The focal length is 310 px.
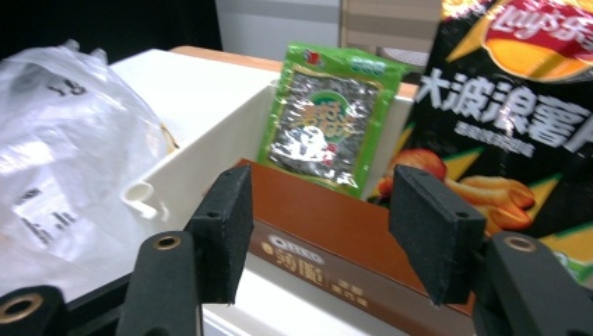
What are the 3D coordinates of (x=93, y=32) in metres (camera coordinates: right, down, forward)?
(-0.842, -0.559, 1.251)

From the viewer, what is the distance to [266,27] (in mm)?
1524

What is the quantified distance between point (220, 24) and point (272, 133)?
153.8cm

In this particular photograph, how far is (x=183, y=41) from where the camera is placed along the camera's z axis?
1.540 m

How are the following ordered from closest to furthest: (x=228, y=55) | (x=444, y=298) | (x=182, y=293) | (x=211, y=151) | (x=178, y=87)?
(x=182, y=293) < (x=444, y=298) < (x=211, y=151) < (x=178, y=87) < (x=228, y=55)

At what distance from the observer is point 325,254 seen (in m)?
0.182

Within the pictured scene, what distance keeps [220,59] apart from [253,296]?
20.33 inches

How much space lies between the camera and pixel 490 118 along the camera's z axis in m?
0.168

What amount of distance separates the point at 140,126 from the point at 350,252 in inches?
7.25

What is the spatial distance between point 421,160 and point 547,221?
0.072 meters

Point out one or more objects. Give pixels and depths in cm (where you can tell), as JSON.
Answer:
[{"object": "tray", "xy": [203, 154], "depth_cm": 24.1}, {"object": "bag", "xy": [63, 140]}]

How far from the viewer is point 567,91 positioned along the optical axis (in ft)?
0.492

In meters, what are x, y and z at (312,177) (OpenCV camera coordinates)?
(0.015, 0.008, 0.267)

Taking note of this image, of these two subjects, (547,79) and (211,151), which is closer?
(547,79)

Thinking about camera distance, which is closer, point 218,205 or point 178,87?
point 218,205

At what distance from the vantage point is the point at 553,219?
0.160 m

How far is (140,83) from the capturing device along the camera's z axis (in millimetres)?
511

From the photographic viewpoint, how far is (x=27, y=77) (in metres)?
0.312
